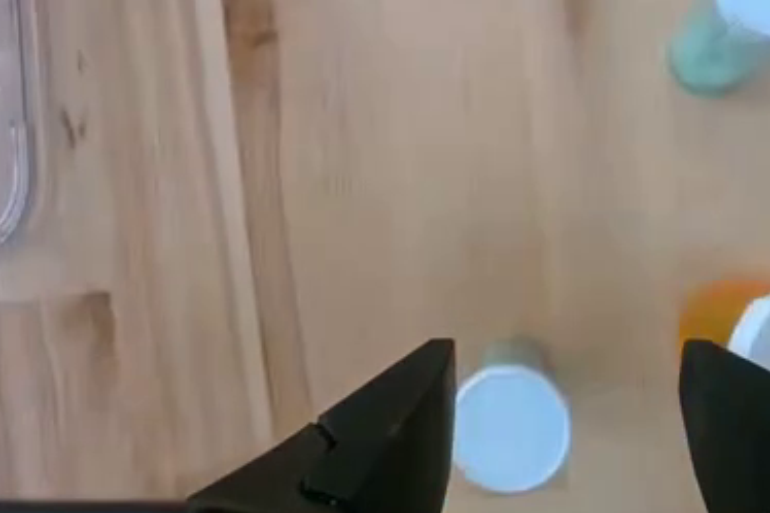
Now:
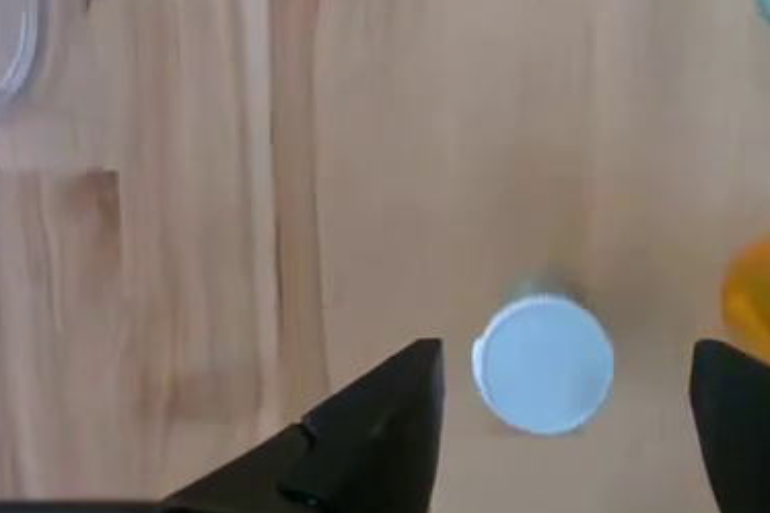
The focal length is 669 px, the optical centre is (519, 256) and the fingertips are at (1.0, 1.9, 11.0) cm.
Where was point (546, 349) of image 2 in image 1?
[508, 416]
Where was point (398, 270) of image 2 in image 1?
[374, 353]
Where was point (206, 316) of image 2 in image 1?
[203, 416]
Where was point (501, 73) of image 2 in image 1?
[449, 161]
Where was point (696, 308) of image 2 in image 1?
[652, 356]
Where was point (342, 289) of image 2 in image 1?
[326, 375]
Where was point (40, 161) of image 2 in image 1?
[37, 290]
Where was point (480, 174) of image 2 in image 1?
[440, 256]
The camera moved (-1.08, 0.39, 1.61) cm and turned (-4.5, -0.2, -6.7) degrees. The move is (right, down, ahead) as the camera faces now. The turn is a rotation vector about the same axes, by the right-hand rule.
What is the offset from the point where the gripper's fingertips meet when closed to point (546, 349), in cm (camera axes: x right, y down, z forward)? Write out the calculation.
In image 1: (508, 416)
Lens distortion: small
Without the rotation = (508, 416) rotated by (4.5, 0.2, 6.7) degrees = (495, 359)
Shift in x = 495 - 546 = -51 px
Pixels from centre = 495 - 519 = -24 px
Depth = (focal length * move right - pixels from centre * move ahead) / shift = (669 * (-1.08) - (-24) * 1.61) / (-51) = (-722.52 - (-38.64)) / (-51) = -683.88 / (-51) = 13.4 cm
Right of the camera = (x - centre x) * depth / focal length = (546 - 519) * 13.4 / 669 = 0.5 cm
Down from the camera = (y - centre y) * depth / focal length = (349 - 256) * 13.4 / 669 = 1.9 cm
From the fingertips = (right, down, depth) - fingertips = (0.5, 1.9, 13.4) - (1.0, 1.9, 11.0) = (-0.5, 0.0, 2.4) cm
Between the fingers? no
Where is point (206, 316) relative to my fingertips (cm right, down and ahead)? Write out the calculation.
In image 1: (203, 416)
Lens distortion: small
Without the rotation = (203, 416) rotated by (4.5, 0.2, 6.7) degrees = (197, 324)
Shift in x = 197 - 206 = -9 px, too small to triangulate
Depth: about 19.0 cm
Right of the camera = (x - centre x) * depth / focal length = (206 - 519) * 19.0 / 669 = -8.9 cm
Down from the camera = (y - centre y) * depth / focal length = (316 - 256) * 19.0 / 669 = 1.7 cm
From the fingertips = (right, down, depth) - fingertips = (-8.9, 1.7, 19.0) - (1.0, 1.9, 11.0) = (-9.9, -0.2, 8.0) cm
Between the fingers? no
